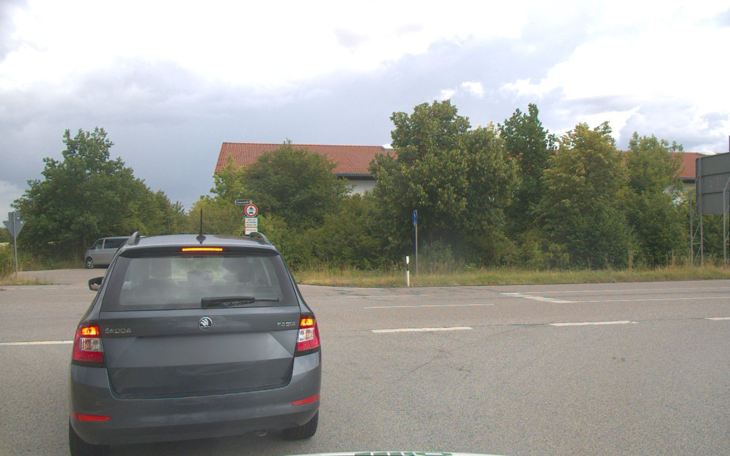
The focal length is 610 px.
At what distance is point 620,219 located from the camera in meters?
30.6

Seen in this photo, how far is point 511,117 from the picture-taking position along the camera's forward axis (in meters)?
39.9

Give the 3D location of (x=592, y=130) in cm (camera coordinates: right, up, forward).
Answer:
(1196, 486, 3316)

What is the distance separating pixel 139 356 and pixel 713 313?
11071mm

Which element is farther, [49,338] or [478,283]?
[478,283]

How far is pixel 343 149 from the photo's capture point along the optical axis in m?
57.3

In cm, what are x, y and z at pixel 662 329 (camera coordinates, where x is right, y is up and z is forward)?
(447, -154, 943)

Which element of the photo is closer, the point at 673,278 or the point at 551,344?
the point at 551,344

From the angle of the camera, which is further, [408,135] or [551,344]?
[408,135]

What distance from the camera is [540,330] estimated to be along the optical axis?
372 inches

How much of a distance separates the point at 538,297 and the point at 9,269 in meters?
22.3

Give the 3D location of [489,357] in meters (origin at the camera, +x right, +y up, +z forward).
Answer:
(1.45, -1.55, 7.52)

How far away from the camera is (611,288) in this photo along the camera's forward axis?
18.7 metres

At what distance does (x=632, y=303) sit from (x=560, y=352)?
22.5ft

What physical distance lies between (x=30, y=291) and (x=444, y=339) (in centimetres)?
1800

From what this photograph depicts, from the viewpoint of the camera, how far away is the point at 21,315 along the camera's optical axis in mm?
12845

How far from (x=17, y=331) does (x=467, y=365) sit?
7598 mm

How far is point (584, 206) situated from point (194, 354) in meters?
31.0

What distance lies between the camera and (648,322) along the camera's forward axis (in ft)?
33.4

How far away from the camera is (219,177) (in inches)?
1620

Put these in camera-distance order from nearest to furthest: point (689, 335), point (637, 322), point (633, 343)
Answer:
point (633, 343) → point (689, 335) → point (637, 322)

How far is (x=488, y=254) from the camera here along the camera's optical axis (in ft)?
111

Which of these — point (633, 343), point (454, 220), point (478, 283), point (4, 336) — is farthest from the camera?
point (454, 220)
